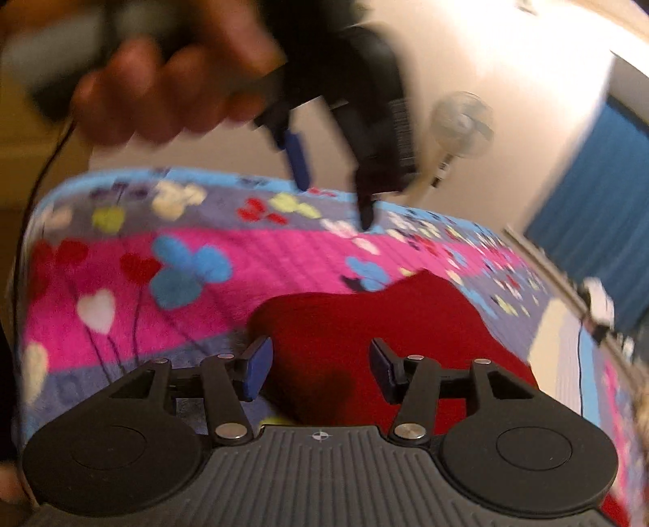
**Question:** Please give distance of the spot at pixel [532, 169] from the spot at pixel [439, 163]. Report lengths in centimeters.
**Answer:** 70.1 cm.

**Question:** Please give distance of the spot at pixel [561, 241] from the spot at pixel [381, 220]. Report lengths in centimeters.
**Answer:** 240.7 cm.

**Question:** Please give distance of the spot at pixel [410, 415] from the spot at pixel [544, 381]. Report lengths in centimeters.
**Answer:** 50.9 cm.

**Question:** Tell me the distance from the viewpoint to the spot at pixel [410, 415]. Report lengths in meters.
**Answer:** 0.063 m.

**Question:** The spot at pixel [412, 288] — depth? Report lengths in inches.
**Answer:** 13.6 in.

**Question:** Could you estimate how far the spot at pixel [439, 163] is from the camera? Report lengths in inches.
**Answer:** 78.6 in.

